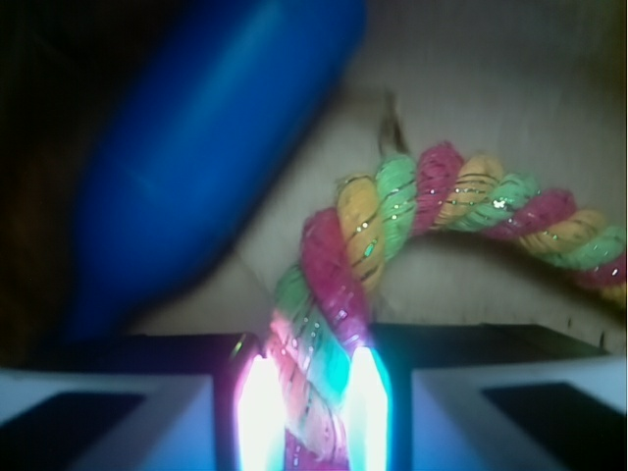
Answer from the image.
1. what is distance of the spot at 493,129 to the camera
0.093 m
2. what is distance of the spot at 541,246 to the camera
0.080 m
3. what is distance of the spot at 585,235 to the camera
0.077 m
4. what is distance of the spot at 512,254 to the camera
0.091 m
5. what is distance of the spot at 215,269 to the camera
0.091 m
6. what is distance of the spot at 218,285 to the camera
0.091 m
